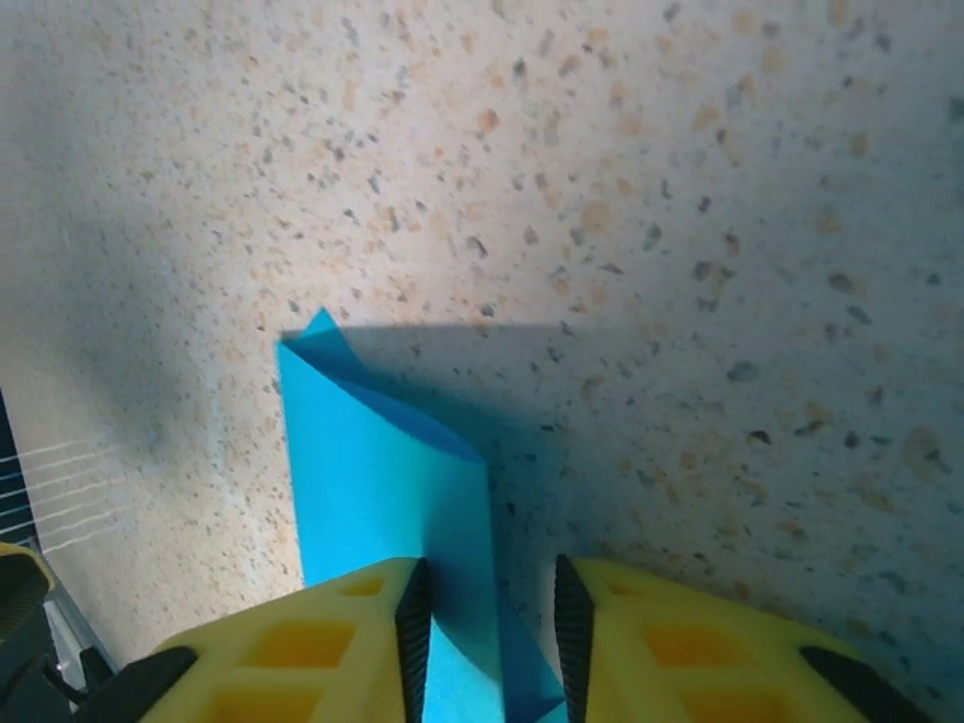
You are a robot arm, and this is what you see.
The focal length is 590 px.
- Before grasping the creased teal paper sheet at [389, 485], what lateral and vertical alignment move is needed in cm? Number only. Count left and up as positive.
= [1.9, 0.3]
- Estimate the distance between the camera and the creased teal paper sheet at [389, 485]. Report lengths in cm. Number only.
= 11.2
